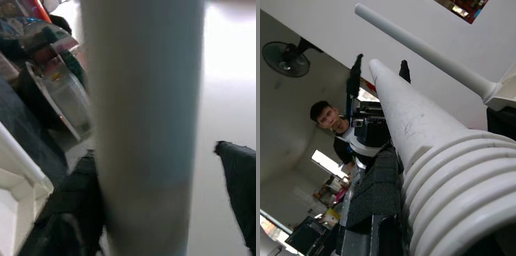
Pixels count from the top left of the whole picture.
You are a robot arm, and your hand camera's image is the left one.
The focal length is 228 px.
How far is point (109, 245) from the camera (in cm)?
8.5
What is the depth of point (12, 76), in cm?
98.4
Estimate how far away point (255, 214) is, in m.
0.072
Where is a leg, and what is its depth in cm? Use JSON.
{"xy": [144, 138], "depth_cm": 5.9}
